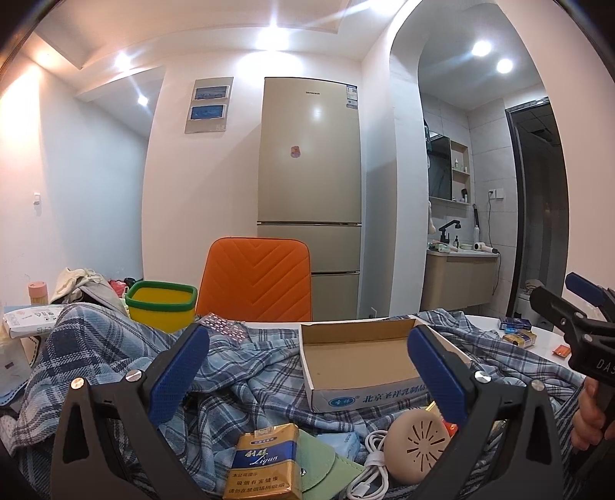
I need to know which is nearer the camera, point <237, 126> or point <459, 189>.
point <237, 126>
Give me the range from the camera to point <434, 85>. (in cm) Digits only.
149
I want to know how far point <371, 310> is from the camera. (in cm) Digits only.
158
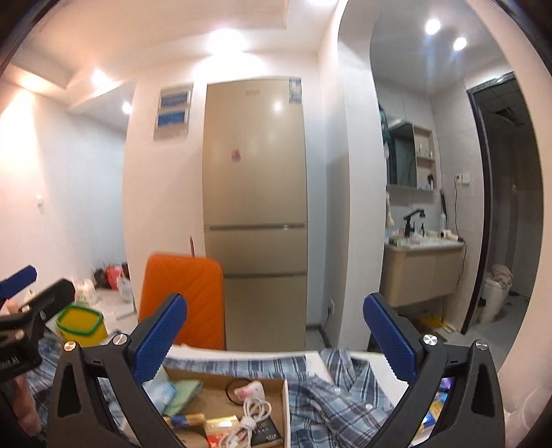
I need to know which is nearer the camera, point <365, 254> or point <113, 176>.
point <365, 254>
Give me the range from the camera to point <162, 211>. (in cm) Digits only.
147
I want to know how far point <154, 292> is from the camera. (in cm) Digits only.
65
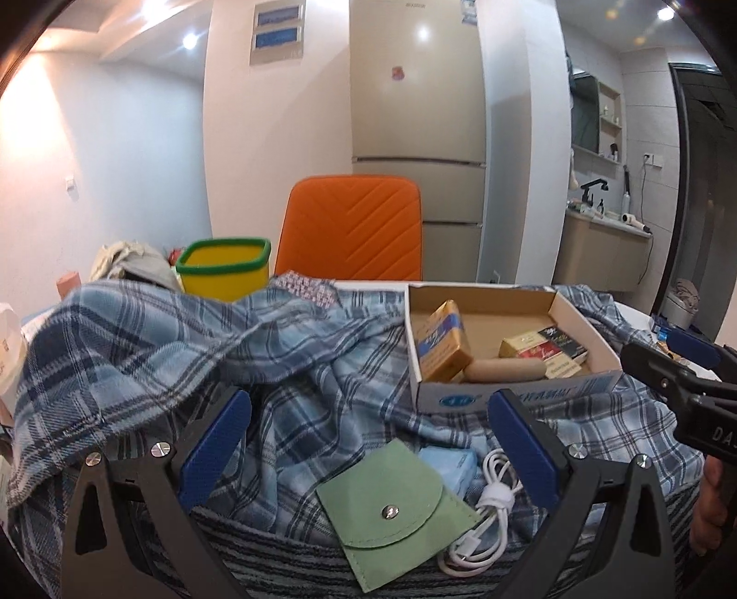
I need to know which is nearer the camera, point <349, 264> or point <359, 316>.
point <359, 316>
Give me the range from the camera to point <220, 275>. (in cm) Digits only.
33
I want to know how far point <440, 196> is from the camera. (in cm) Digits only.
99
